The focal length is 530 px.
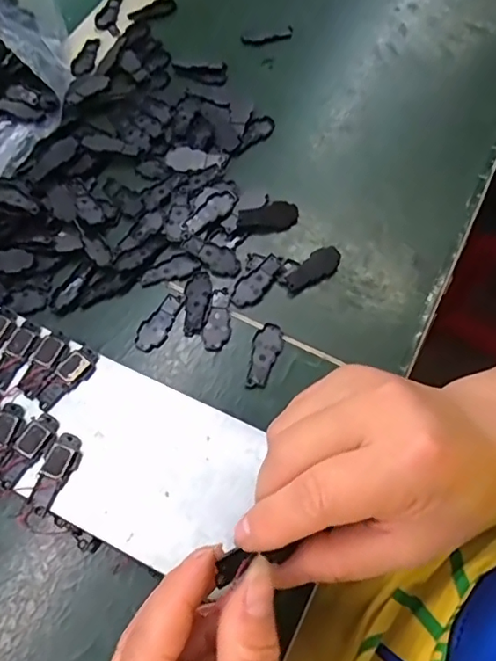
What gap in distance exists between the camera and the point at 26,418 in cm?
27.0

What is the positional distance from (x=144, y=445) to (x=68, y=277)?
12.3 cm

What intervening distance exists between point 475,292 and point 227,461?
95.7 centimetres

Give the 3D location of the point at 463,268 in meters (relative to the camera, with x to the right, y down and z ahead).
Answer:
(0.443, -0.127, 1.079)

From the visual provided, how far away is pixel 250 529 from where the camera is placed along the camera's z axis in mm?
194

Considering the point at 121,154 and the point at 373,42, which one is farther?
the point at 373,42

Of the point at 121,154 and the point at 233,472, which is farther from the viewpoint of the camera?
the point at 121,154

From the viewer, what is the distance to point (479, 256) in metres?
1.066

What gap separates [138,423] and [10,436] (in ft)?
0.210

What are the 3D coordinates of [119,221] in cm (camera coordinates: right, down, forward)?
(-8.3, -7.0, 33.9)

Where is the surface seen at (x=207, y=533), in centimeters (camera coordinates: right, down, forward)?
(-1.9, 9.5, 24.6)

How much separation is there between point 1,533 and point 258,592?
0.151m

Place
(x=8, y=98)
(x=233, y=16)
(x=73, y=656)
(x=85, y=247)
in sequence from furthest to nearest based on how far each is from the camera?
(x=233, y=16)
(x=8, y=98)
(x=85, y=247)
(x=73, y=656)

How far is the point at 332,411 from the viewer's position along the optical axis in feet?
0.652

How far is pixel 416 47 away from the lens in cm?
40.3

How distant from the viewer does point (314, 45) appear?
40.7cm

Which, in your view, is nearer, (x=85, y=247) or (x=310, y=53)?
(x=85, y=247)

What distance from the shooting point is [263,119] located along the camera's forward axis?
1.229 ft

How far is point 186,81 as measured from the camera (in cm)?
39.2

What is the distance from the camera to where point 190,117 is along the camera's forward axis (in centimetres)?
37.2

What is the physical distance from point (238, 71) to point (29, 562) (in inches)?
13.99

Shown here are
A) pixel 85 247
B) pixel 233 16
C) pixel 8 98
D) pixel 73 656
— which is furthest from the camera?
pixel 233 16

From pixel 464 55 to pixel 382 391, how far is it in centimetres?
33.0
